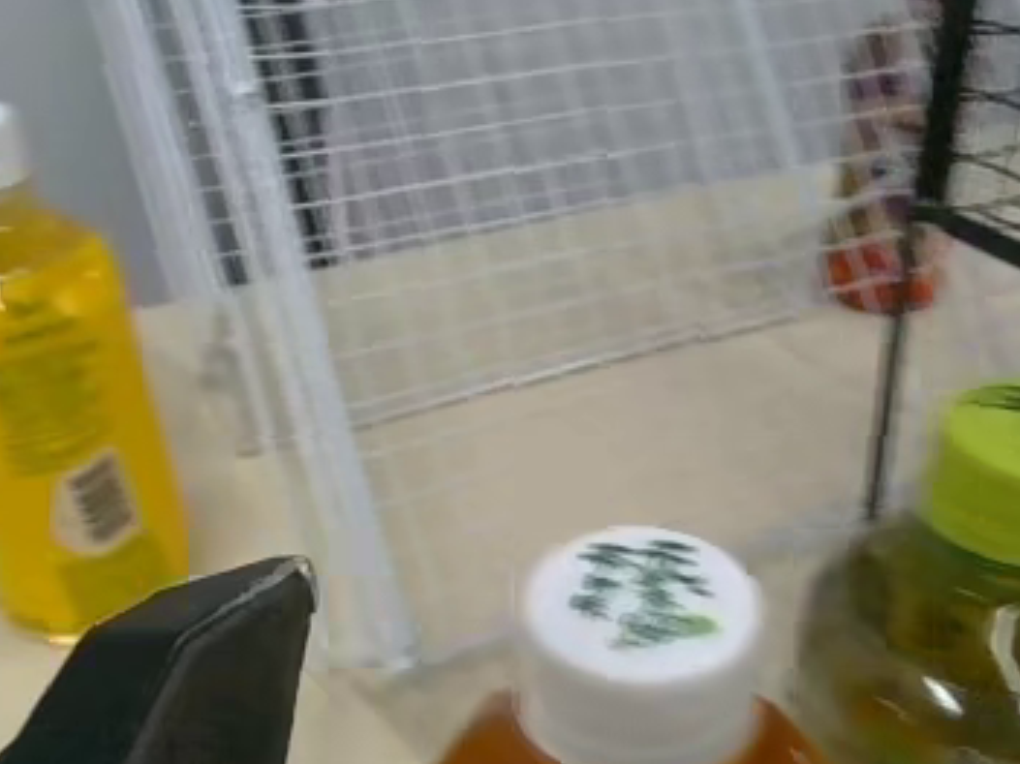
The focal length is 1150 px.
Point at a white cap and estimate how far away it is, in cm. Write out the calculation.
Position in the image: (643, 620)
Opposite edges: (521, 655), (759, 655)
Size in pixels = 759 − 521 = 238 px
Actual size ≈ 2.7 cm
Distance from the camera = focal length × actual size / size in pixels = 1150 × 2.7 / 238 = 13.0 cm
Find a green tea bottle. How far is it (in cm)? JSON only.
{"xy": [960, 657], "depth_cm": 18.7}
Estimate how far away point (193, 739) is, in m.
0.07
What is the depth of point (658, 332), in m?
0.53
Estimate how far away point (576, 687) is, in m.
0.13
